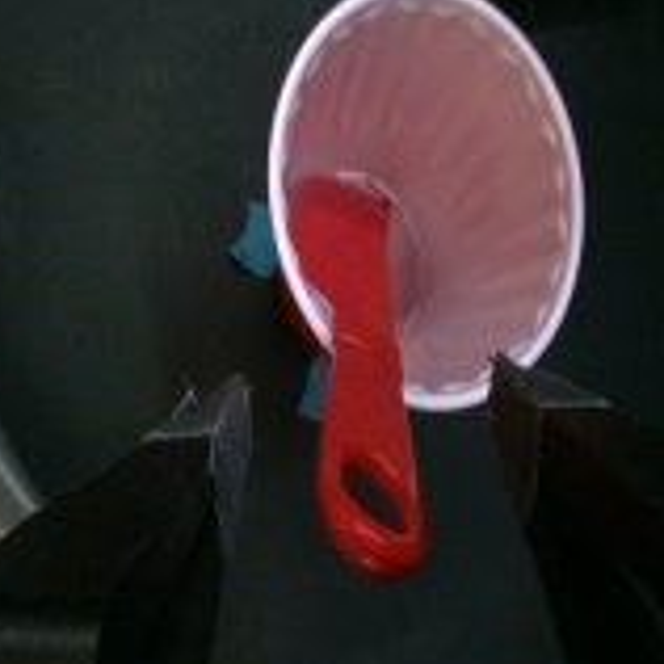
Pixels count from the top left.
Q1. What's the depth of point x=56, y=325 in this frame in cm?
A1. Around 29 cm

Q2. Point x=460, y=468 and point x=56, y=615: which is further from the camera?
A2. Point x=460, y=468

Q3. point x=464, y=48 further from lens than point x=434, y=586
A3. No

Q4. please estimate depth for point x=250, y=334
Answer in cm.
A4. Around 30 cm

